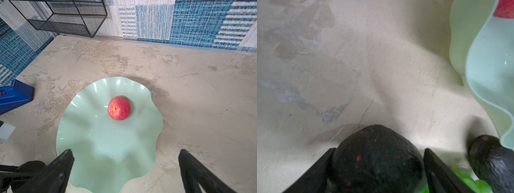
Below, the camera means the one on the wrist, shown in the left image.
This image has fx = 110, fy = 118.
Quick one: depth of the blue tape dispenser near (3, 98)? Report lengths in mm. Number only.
343
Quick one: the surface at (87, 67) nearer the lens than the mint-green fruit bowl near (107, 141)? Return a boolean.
False
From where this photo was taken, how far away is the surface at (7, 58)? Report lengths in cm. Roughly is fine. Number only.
48
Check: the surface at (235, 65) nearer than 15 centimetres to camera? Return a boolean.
False
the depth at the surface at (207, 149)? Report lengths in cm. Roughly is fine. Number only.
23
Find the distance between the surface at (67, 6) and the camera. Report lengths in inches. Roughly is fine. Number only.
18
